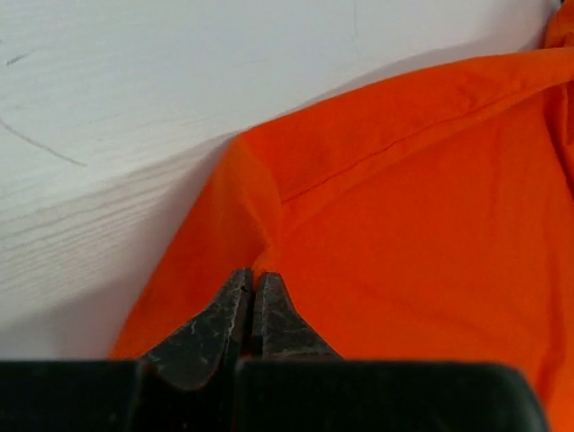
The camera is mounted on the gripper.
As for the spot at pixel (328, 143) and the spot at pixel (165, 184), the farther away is the spot at pixel (328, 143).
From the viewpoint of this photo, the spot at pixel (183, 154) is 23 cm away.
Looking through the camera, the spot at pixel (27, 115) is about 19 cm away.
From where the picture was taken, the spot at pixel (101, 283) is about 20 cm away.
